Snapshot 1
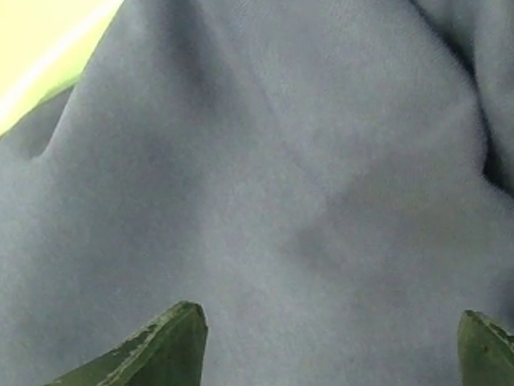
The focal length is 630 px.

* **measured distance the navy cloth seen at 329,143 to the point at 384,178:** 1.9 cm
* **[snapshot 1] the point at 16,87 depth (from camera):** 22.0 cm
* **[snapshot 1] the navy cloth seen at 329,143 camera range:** 17.1 cm
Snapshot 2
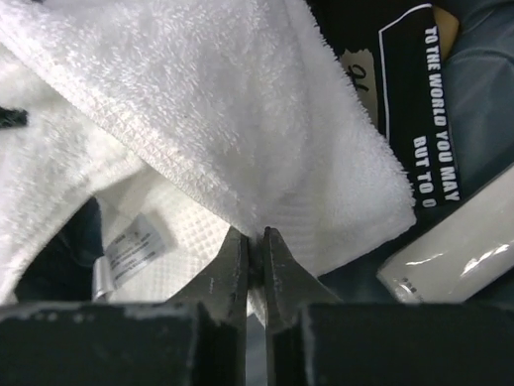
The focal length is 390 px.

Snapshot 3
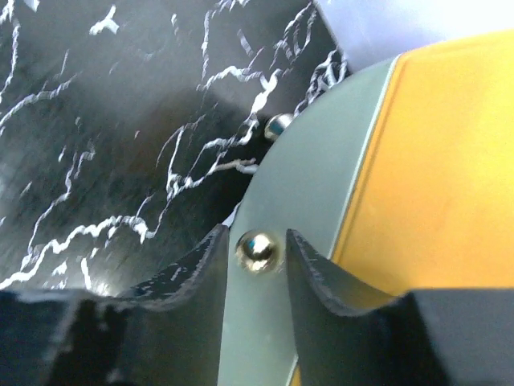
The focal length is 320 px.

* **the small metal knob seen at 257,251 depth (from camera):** 16.3 cm
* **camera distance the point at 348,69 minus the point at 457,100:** 15.1 cm
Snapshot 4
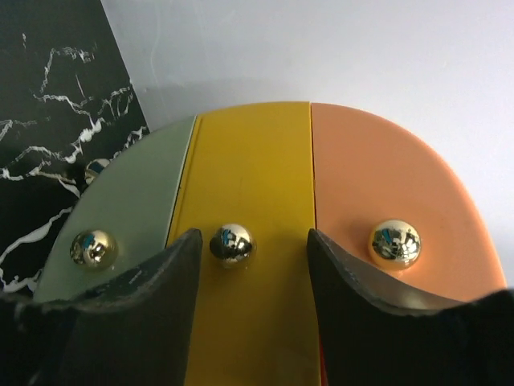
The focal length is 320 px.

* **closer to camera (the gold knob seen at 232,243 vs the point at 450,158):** the gold knob seen at 232,243
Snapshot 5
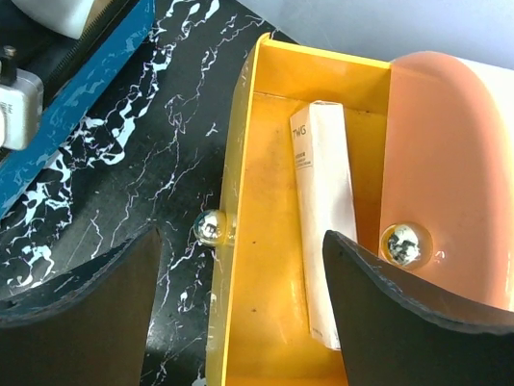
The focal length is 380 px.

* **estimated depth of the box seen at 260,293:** 27.3 cm
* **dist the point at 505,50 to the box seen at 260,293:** 24.9 cm
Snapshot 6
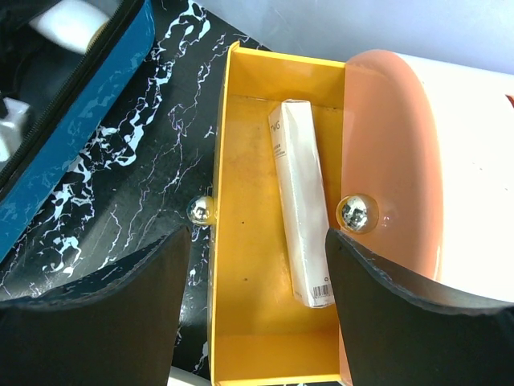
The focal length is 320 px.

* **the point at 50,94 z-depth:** 32.7 cm
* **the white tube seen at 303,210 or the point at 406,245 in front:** the point at 406,245
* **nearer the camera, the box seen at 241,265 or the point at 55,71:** the box seen at 241,265
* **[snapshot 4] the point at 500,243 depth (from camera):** 35.0 cm
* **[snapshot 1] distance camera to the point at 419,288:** 16.4 cm
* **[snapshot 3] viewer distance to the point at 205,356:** 9.1 cm
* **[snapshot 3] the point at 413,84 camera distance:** 13.2 cm
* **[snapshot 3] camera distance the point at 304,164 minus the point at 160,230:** -2.7 cm
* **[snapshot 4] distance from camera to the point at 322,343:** 11.9 cm
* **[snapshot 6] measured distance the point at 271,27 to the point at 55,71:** 23.8 cm
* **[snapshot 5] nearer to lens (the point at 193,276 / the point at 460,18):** the point at 460,18
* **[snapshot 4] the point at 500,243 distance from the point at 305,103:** 30.2 cm
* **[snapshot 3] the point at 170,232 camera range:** 19.1 cm
